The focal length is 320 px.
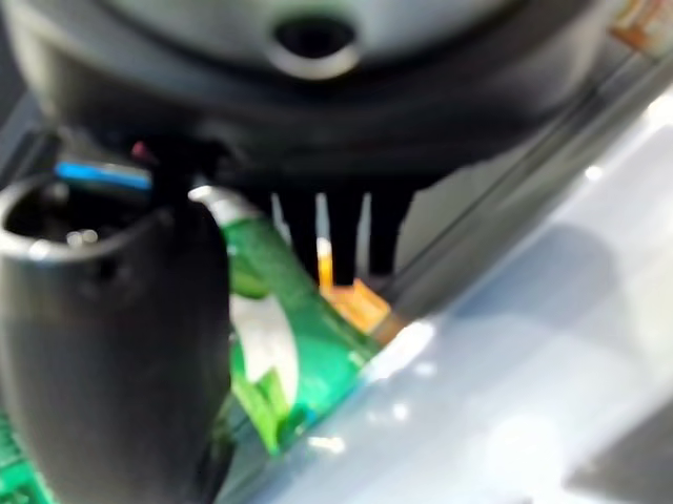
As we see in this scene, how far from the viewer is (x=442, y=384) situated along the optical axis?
66 millimetres

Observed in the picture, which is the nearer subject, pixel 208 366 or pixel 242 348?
pixel 208 366

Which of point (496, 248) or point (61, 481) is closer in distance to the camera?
point (61, 481)

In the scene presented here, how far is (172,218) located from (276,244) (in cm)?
4.5

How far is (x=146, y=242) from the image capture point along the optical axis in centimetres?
4.7

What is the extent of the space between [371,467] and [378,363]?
0.070ft

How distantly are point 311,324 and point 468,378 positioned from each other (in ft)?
0.131

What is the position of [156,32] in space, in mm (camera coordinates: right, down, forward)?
(-23, -30, 41)

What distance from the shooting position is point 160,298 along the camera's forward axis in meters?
0.049

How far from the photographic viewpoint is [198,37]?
0.042 meters

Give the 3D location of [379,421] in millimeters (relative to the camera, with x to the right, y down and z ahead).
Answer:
(10, 35, 69)

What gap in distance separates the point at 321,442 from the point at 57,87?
81 millimetres

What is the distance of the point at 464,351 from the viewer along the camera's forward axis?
0.218 feet

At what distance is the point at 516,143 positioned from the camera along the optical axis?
6.2 cm

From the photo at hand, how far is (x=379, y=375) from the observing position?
7.1 cm

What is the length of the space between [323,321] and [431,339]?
0.029 metres

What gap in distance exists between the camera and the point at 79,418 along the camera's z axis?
5.0 cm

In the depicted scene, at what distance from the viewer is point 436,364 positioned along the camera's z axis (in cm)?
6.8

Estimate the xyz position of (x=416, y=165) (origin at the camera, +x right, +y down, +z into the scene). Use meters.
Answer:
(0.017, -0.020, 0.064)
